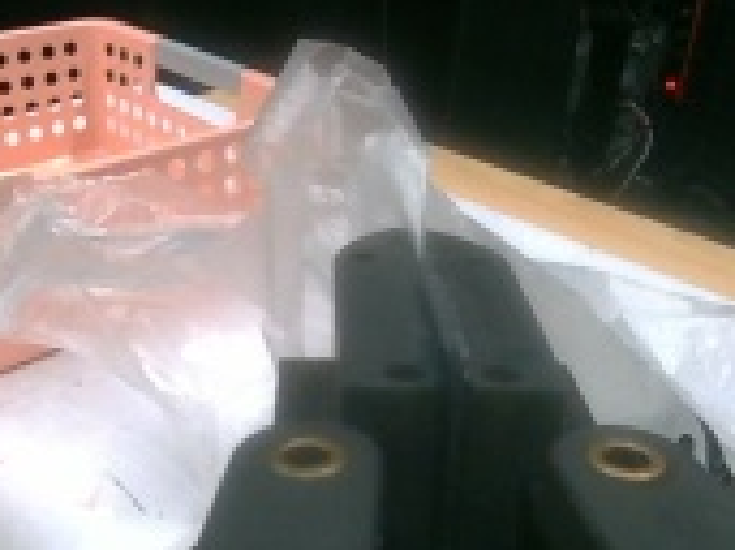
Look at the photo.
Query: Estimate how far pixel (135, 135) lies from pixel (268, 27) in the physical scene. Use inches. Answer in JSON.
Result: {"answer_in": 38}
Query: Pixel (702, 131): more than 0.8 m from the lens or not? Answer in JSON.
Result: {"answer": true}
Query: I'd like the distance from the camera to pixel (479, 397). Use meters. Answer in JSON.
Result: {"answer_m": 0.08}
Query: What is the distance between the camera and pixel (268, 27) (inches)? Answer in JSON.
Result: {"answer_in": 58}
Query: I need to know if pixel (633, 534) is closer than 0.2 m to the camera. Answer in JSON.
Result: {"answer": true}
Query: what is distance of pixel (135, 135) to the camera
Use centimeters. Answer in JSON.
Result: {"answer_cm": 56}
